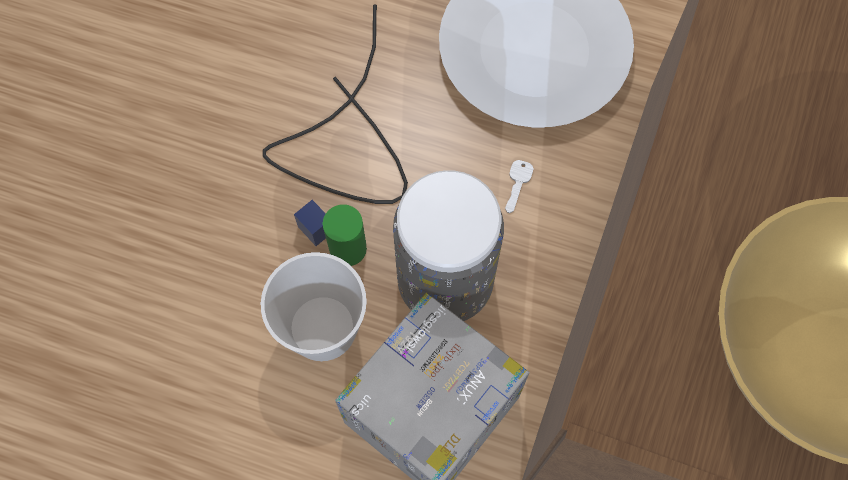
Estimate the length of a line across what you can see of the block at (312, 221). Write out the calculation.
Physical size ≈ 3.0 cm
Edge pixels: (301, 209), (324, 234)
Size in pixels = sqrt((324 - 301)^2 + (234 - 209)^2) = 34 px
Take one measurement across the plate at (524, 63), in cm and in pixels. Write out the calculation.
Physical size ≈ 17.6 cm
Edge pixels: (443, 63), (631, 63)
Size in pixels = 631 - 443 = 188 px
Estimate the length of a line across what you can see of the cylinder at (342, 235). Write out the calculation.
Physical size ≈ 3.2 cm
Edge pixels: (326, 238), (364, 232)
Size in pixels = sqrt((364 - 326)^2 + (238 - 232)^2) = 38 px
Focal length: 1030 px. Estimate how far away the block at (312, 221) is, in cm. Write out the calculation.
Distance = focal length * physical size / size in pixels = 1030 * 3.0 / 34 = 90.9 cm
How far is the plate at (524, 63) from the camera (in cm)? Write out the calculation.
Distance = focal length * physical size / size in pixels = 1030 * 17.6 / 188 = 96.4 cm
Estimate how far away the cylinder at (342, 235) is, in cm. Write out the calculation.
Distance = focal length * physical size / size in pixels = 1030 * 3.2 / 38 = 86.7 cm
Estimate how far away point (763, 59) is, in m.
0.66
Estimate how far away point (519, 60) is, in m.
0.98
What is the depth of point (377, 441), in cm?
79.7
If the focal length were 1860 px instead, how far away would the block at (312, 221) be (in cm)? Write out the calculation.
Distance = focal length * physical size / size in pixels = 1860 * 3.0 / 34 = 164.1 cm
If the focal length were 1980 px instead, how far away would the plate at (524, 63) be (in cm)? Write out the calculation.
Distance = focal length * physical size / size in pixels = 1980 * 17.6 / 188 = 185.4 cm
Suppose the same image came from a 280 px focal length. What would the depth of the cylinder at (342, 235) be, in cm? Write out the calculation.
Distance = focal length * physical size / size in pixels = 280 * 3.2 / 38 = 23.6 cm
